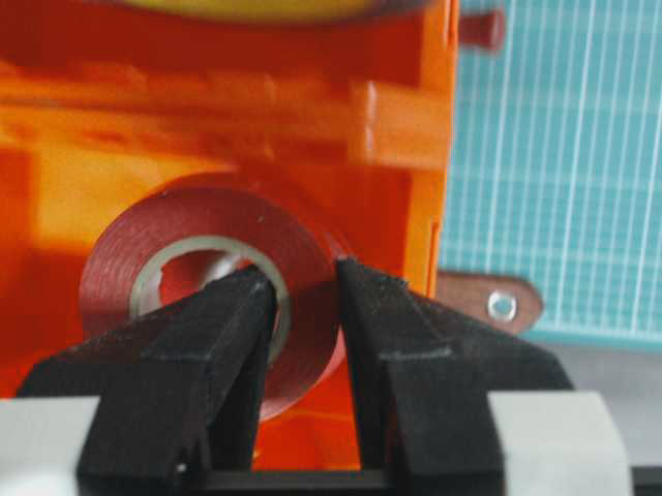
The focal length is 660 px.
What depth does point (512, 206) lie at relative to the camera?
0.46 m

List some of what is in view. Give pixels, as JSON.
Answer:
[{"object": "glossy red vinyl tape roll", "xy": [207, 279]}]

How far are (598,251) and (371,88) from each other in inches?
13.14

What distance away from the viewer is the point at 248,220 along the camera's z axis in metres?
0.14

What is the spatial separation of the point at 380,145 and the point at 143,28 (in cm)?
11.2

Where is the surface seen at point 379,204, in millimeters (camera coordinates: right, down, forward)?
(20, -13, 220)

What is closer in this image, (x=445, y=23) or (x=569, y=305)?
(x=445, y=23)

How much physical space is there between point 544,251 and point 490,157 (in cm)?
7.5

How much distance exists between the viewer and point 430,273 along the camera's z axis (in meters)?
0.22

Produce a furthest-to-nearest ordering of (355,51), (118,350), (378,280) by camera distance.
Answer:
(355,51)
(378,280)
(118,350)

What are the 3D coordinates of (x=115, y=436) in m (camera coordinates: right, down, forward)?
(-0.022, 0.021, 0.071)

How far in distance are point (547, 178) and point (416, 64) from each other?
27.4cm

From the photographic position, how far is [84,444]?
6.9cm

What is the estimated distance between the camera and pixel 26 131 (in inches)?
7.43

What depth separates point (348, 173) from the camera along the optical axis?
0.22 m

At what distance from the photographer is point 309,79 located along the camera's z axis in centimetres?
23.4

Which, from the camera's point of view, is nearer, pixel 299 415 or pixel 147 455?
pixel 147 455

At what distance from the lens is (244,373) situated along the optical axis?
0.13 meters
